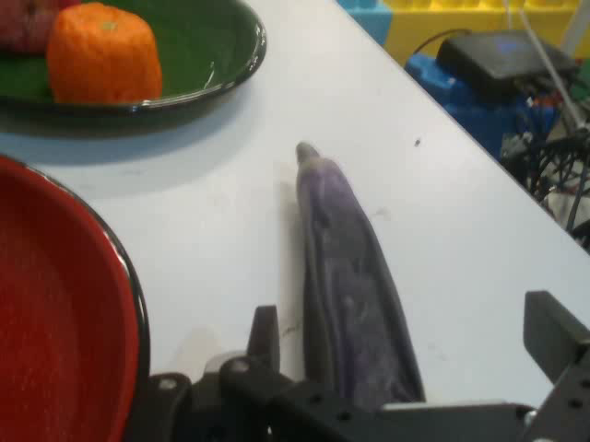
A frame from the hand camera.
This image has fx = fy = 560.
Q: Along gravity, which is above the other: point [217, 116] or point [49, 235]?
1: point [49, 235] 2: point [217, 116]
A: 1
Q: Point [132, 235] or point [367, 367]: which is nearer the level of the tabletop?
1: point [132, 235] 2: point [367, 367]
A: 1
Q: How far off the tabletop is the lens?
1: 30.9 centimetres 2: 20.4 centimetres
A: 2
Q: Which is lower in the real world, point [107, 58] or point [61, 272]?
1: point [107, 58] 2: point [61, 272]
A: 2
